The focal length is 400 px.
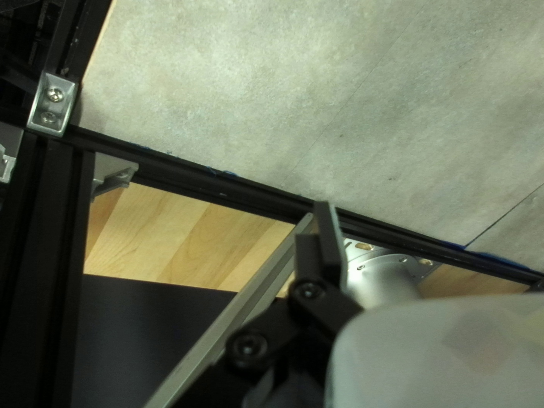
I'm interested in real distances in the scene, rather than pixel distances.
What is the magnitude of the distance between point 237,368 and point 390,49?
25.6cm

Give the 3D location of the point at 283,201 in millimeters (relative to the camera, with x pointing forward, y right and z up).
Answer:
(341, 10, 2)

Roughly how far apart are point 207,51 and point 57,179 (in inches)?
4.53

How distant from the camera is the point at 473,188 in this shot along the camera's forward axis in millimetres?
431

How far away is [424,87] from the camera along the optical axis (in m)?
0.313

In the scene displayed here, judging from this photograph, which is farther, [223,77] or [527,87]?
[527,87]

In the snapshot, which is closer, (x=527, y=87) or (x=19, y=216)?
(x=19, y=216)

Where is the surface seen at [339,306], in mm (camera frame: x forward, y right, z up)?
(100, 17, -26)

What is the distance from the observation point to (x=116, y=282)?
0.421 metres

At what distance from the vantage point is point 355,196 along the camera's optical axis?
387 millimetres

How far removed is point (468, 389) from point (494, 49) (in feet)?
1.036

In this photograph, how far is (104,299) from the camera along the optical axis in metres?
0.449

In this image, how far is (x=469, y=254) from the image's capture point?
528mm

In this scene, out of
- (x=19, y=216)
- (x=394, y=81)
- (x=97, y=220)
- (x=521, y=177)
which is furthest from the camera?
(x=521, y=177)

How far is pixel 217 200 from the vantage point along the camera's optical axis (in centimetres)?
31.1

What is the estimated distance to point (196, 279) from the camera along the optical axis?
424 mm

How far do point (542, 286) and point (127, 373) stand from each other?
2.054ft

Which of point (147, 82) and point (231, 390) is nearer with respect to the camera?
point (231, 390)

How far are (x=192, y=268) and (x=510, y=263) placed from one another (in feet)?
1.556

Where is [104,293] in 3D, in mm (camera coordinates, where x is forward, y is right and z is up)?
(442, -183, -98)

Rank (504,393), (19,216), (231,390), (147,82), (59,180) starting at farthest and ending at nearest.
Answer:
1. (147,82)
2. (59,180)
3. (19,216)
4. (231,390)
5. (504,393)

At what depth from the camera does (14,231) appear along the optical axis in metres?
0.187

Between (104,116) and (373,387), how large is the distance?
247 millimetres
